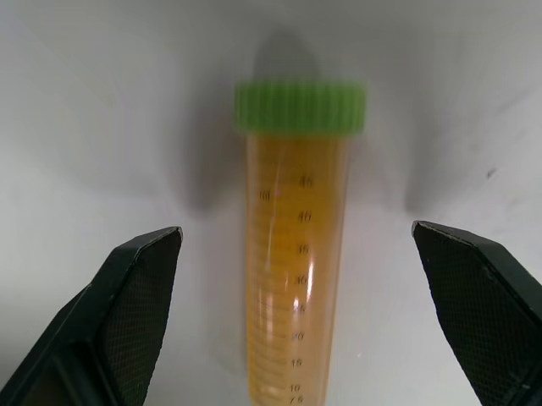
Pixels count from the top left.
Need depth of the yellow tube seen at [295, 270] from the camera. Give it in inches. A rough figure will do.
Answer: 4 in
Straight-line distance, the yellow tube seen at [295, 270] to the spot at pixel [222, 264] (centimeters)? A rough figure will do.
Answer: 4 cm
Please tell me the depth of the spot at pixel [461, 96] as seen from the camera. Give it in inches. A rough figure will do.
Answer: 4 in
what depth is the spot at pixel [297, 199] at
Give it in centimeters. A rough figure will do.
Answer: 9 cm
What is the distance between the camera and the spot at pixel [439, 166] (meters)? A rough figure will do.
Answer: 0.10 m
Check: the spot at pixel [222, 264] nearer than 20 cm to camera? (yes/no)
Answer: yes
